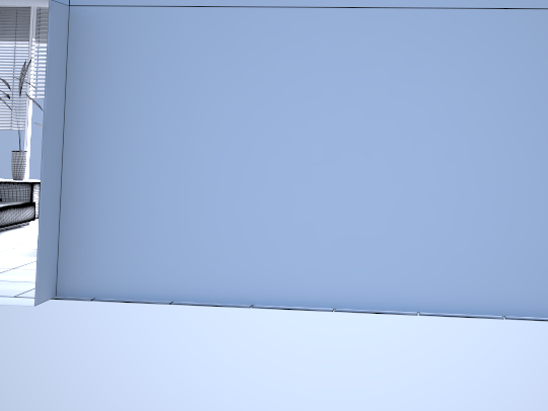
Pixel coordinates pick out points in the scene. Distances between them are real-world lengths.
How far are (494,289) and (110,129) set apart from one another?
310 centimetres

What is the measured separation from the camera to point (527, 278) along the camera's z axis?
6.46 m

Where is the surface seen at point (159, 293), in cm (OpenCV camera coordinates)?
(-85, 64, 696)

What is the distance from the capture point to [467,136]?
645 cm

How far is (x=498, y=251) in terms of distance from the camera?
6476 mm

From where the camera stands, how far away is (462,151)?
21.2 ft

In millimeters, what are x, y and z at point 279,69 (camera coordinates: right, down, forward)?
(33, -1012, 6657)

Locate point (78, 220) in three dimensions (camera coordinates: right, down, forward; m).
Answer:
(-1.48, 0.10, 7.03)

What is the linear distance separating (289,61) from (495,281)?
2205 mm

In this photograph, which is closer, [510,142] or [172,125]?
[510,142]

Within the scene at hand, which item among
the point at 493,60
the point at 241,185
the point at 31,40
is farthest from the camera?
the point at 31,40

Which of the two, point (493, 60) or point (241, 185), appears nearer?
point (493, 60)

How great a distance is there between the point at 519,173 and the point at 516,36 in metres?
1.00

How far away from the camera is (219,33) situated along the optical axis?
672 cm

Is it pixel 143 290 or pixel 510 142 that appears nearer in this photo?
pixel 510 142

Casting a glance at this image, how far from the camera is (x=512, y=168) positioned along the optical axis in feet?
21.0

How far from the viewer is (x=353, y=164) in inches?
260

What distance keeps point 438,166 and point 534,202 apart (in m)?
0.73

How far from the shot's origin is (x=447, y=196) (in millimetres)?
6512

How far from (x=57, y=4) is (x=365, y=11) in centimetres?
232

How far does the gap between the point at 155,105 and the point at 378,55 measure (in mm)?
1740

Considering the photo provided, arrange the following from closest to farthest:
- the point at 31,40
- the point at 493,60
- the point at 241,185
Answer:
the point at 493,60
the point at 241,185
the point at 31,40

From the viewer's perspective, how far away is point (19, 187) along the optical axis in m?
11.7
